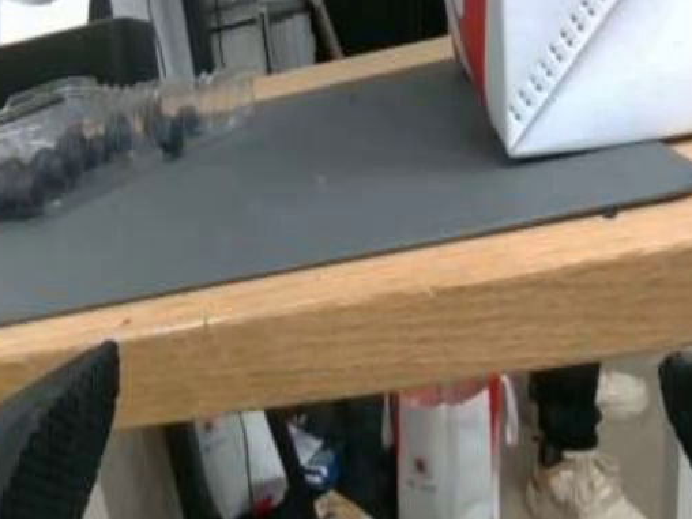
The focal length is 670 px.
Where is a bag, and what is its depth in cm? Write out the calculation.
Position in the image: (450, 425)
Opposite edges: (398, 474), (499, 468)
Size in the image = sqrt((499 - 398)^2 + (474 - 468)^2) = 101 px
True size: about 19.8 cm
Distance from the camera = focal length * true size / size in the image = 670 * 19.8 / 101 = 131.3 cm
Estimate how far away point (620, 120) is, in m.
0.237
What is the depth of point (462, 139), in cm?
30.6
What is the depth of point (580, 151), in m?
0.246
